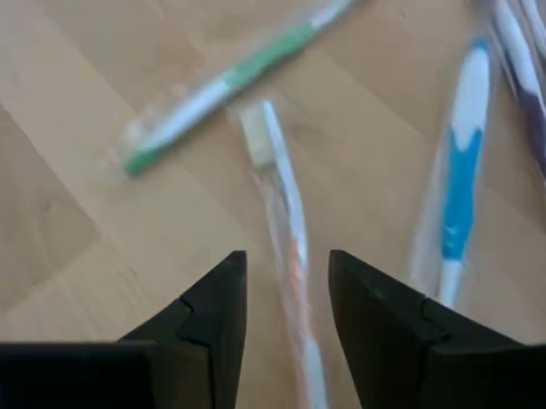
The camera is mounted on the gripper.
**How far past the fingertips, in the pointing direction, is the blue-and-white toothbrush at (x=467, y=123) in cm? Format: JSON**
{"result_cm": 7.5}

**Could you tell me the side and height adjustment to line the gripper up with the blue-and-white toothbrush at (x=467, y=123) in cm? Format: JSON Count right and up as positive.**
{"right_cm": 8.7, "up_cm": 2.9}

